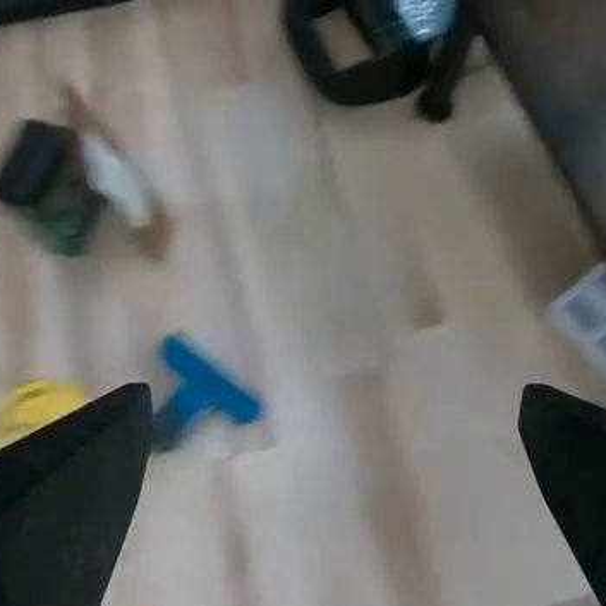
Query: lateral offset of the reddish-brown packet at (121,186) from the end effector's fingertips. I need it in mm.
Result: Probably 110 millimetres left.
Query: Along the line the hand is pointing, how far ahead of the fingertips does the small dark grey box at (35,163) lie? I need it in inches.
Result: Something like 9.6 inches.
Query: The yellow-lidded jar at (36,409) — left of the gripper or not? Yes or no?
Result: Yes
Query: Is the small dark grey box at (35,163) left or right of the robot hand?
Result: That's left.
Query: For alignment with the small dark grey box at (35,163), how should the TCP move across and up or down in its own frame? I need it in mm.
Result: Move 162 millimetres left and 22 millimetres up.
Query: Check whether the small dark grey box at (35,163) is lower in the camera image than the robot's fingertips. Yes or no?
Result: No.
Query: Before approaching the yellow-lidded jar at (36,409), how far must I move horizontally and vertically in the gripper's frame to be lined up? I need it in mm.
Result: Shift 127 millimetres left and 77 millimetres down.
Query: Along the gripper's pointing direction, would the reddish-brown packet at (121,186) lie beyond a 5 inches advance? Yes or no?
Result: Yes
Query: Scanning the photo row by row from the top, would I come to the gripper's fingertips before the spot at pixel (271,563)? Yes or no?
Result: Yes.
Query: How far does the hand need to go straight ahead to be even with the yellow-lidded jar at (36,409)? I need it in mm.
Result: 129 millimetres.
